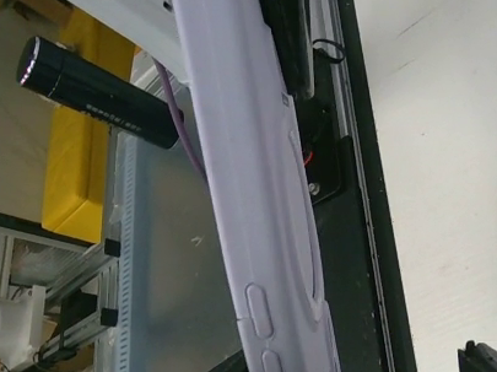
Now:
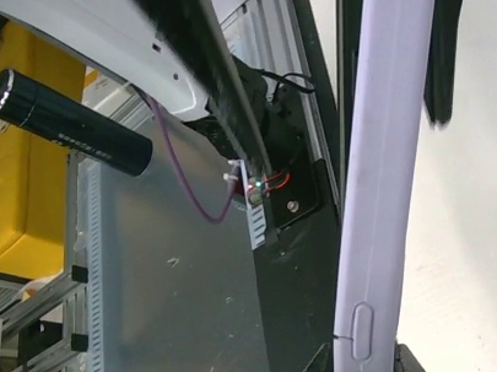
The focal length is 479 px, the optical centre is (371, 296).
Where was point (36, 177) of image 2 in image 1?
[98, 144]
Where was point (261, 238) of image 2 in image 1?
hidden
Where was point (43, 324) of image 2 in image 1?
[81, 295]
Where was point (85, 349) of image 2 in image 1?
[114, 324]
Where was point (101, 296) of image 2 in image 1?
[131, 271]
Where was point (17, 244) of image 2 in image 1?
[80, 210]
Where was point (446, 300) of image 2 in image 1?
[471, 306]
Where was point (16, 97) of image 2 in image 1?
[43, 66]
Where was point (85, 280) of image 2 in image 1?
[117, 254]
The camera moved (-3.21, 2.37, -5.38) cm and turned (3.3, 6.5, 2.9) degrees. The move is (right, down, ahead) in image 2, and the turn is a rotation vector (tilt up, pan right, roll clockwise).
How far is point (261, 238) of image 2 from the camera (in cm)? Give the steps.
Match in image 1: hidden, so can't triangulate
Depth by eye ≈ 59.1 cm
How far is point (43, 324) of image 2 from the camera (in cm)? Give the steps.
Match in image 1: (81, 295)
Lens distortion: small
With the camera's turn undone = (81, 295) rotated by (-3.3, -6.5, -2.9) degrees = (1, 341)
Shift in x = 1 − 43 = -42 px
Pixels from centre = 1 − 371 = -370 px
Depth = (focal length × move right − pixels from centre × move ahead) / shift = (479 × (-3.21) − (-370) × (-5.38)) / (-42) = (-1537.59 − 1990.6) / (-42) = -3528.19 / (-42) = 84.0 cm
